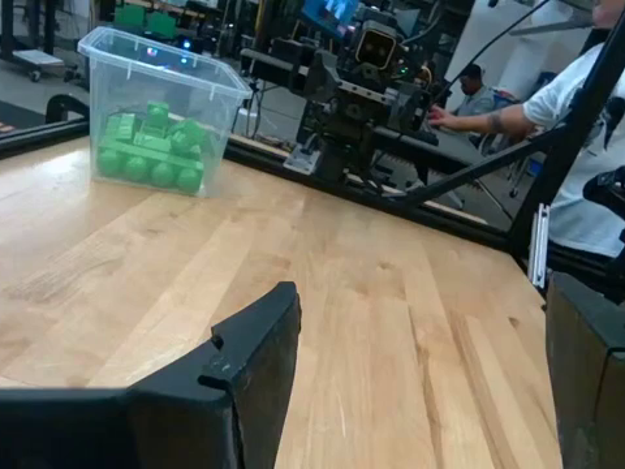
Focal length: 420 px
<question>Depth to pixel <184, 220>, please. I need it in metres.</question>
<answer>0.474 m</answer>
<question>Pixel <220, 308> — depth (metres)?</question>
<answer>0.357 m</answer>
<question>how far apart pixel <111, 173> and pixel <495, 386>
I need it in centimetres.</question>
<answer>47.9 cm</answer>
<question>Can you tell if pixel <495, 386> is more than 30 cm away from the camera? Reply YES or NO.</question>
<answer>YES</answer>
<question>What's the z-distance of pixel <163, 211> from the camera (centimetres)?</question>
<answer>47.9 cm</answer>
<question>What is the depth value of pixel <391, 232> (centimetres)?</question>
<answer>62.2 cm</answer>
